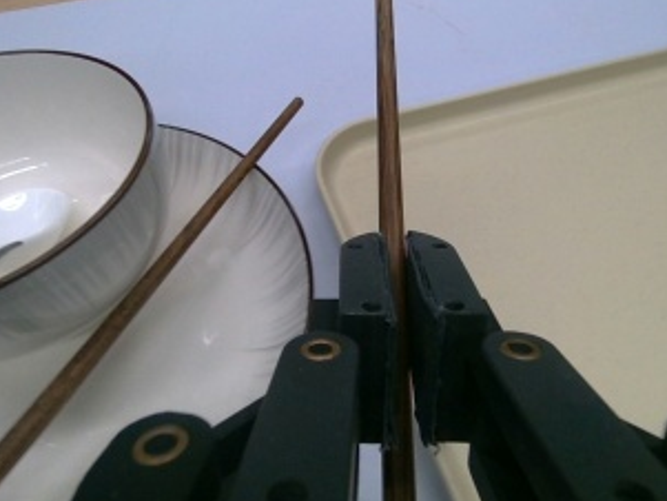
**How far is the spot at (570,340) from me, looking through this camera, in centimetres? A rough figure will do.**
About 18 centimetres.

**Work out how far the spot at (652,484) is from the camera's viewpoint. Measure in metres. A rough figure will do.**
About 0.05 metres.

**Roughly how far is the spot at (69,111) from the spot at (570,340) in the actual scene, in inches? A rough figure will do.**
About 8 inches.

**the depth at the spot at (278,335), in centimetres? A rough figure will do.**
About 17 centimetres.

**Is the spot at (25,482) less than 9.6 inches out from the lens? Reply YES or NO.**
YES.

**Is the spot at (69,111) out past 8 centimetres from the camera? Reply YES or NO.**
YES.

